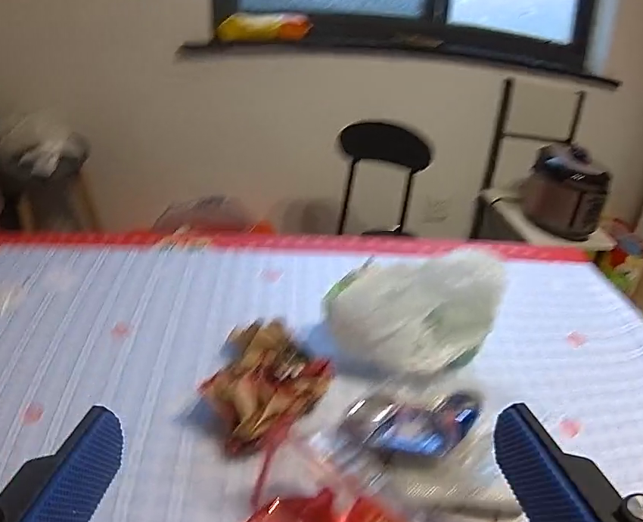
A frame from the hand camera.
Checking: how far is the point at (642, 38) from the point at (184, 155)? Use m.
1.79 m

From the camera, how far is the point at (184, 155)? Use m.
1.40 m

Is the point at (20, 91) further back in the scene than the point at (587, 496)? (yes/no)
yes

Depth estimate for the point at (518, 514), please. Use m.
0.34 m

Find the depth of the point at (383, 36). Use m.
1.36 m

Could you estimate how far the point at (642, 38) is from the camera? Use m.
1.36 m

Along the viewing direction, how far away is the point at (514, 51)? Use m.
1.47 m

